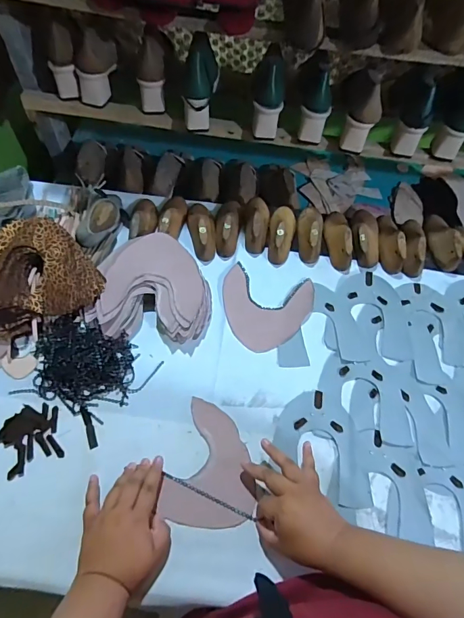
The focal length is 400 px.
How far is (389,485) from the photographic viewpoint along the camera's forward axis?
1.895 ft

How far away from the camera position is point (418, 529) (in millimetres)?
550

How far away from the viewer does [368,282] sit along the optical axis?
0.758m

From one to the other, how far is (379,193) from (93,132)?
2.641 ft

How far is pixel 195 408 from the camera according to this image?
2.042 ft

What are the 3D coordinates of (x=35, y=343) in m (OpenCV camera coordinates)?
(-0.326, 0.057, 0.659)

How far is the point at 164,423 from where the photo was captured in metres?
0.609

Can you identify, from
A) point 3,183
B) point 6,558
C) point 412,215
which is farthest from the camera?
point 412,215

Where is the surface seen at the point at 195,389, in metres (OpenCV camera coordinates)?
(-0.058, 0.128, 0.637)

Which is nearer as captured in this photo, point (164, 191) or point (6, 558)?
point (6, 558)

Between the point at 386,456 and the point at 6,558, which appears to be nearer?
the point at 6,558

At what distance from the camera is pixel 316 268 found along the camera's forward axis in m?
0.773

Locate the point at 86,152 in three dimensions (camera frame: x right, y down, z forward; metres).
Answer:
(-0.345, -0.373, 0.946)

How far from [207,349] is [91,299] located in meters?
0.207

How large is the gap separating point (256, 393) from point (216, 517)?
0.617 feet

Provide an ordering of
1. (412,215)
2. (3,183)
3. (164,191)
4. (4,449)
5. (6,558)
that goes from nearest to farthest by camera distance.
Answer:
(6,558) → (4,449) → (3,183) → (164,191) → (412,215)

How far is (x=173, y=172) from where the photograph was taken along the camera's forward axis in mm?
965

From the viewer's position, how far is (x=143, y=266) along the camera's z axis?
2.256 ft

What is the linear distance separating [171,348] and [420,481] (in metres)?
0.430

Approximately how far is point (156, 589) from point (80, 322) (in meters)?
0.397

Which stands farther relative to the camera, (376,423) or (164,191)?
(164,191)

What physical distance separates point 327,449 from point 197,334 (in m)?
0.269

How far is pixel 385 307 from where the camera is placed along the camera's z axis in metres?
0.729
